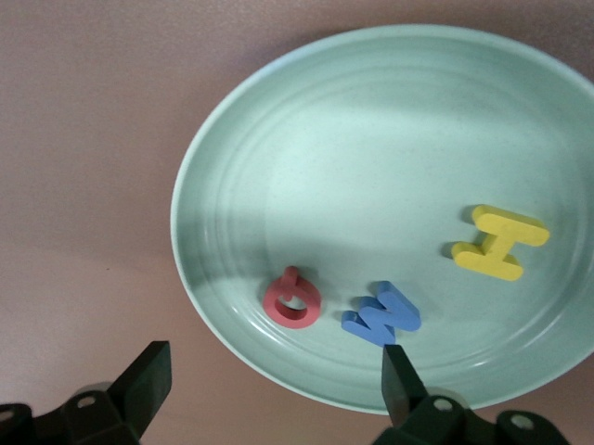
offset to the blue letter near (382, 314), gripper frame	2.1 inches to the right, 0.5 inches up and 1.1 inches forward.
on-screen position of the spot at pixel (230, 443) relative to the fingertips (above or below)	Below.
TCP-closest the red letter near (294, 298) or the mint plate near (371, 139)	The red letter.
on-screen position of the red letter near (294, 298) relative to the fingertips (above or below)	Above.
